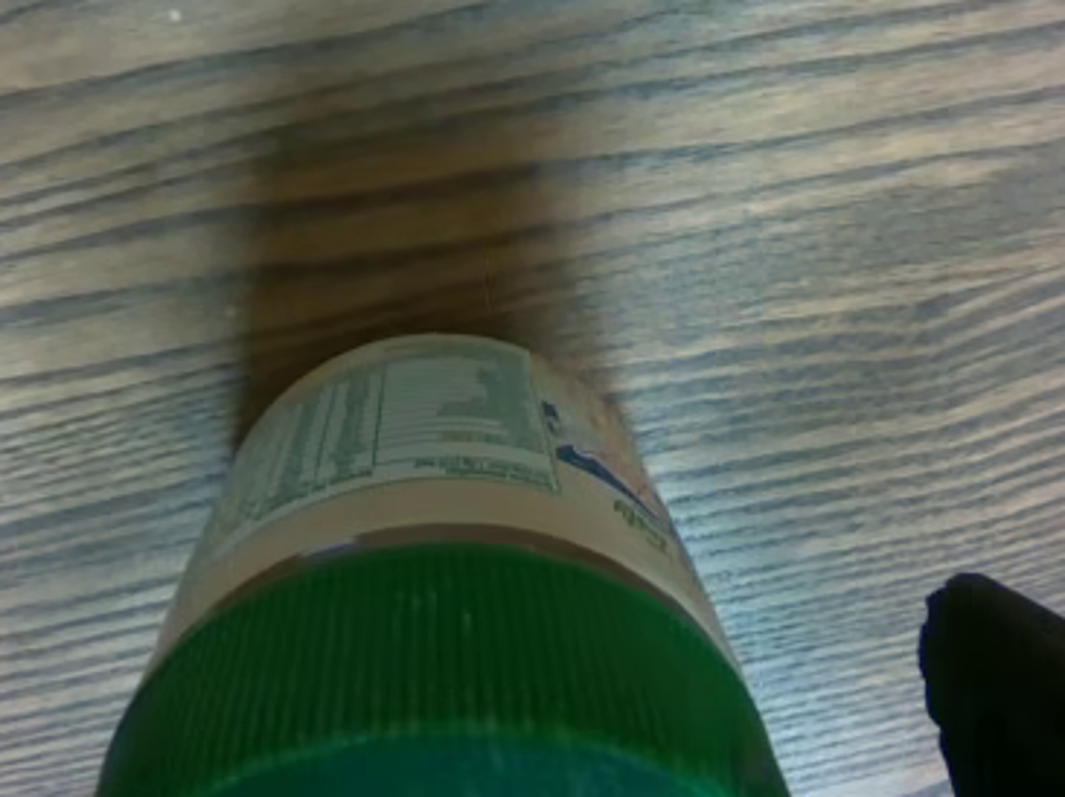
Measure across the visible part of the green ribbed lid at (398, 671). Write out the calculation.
Actual size ~ 5.3 cm
Endpoints: (152, 671), (734, 671)
Size in pixels = 734 - 152 = 582 px
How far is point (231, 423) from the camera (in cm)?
14.8
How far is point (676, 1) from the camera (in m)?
0.14
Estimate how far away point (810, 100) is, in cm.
14.0
